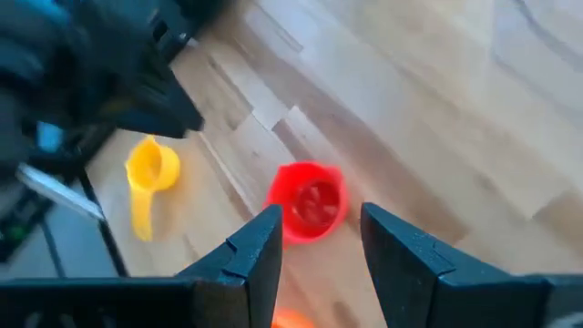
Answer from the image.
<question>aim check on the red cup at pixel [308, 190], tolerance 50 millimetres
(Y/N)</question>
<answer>N</answer>
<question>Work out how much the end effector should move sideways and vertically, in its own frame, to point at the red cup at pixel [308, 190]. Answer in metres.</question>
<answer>The alignment correction needed for the red cup at pixel [308, 190] in gripper coordinates is 0.002 metres right and 0.091 metres down.</answer>
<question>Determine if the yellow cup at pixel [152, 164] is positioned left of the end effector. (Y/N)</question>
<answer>Y</answer>
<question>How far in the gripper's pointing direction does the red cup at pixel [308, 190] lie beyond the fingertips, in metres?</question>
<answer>Looks like 0.212 metres.</answer>
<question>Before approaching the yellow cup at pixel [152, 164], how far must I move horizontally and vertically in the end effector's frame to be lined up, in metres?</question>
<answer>It's 0.221 metres left and 0.093 metres down in the gripper's frame.</answer>
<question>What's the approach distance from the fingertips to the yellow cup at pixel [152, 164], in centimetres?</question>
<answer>Still 30.5 centimetres.</answer>
